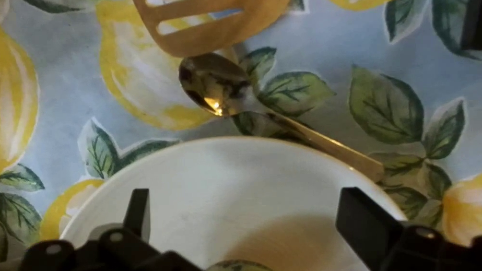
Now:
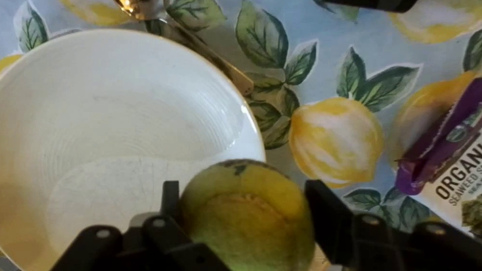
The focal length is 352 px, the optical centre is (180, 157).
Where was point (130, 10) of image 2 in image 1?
[218, 111]
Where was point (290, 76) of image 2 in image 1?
[433, 148]
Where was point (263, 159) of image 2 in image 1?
hidden
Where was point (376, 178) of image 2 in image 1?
out of view
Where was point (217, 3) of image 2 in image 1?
[320, 78]
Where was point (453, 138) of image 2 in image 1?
out of view
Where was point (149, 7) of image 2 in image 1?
[239, 103]
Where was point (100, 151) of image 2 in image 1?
out of view
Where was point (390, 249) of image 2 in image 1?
on the gripper
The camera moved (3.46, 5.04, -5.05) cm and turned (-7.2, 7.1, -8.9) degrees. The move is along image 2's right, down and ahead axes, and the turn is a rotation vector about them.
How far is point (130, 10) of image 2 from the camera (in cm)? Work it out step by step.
In image 1: (218, 111)
Lens distortion: small
With the camera's turn undone = (218, 111) rotated by (7.2, -7.1, 8.9) degrees = (185, 69)
Parallax in y = 69 - 10 = 59 px
Pixels from centre = 69 - 157 = -88 px
Depth = (focal length · move down - pixels from centre · move ahead) / parallax = (352 · 5.04 - (-88) · (-5.05)) / 59 = (1774.08 - 444.4) / 59 = 1329.68 / 59 = 22.5 cm
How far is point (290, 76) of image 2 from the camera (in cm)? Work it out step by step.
In image 1: (433, 148)
Lens distortion: small
With the camera's turn undone = (433, 148) rotated by (7.2, -7.1, 8.9) degrees = (375, 139)
Parallax in x = 375 - 290 = 85 px
Pixels from centre = 375 - 180 = 195 px
Depth = (focal length · move right - pixels from centre · move ahead) / parallax = (352 · 3.46 - 195 · (-5.05)) / 85 = (1217.92 - (-984.75)) / 85 = 2202.67 / 85 = 25.9 cm
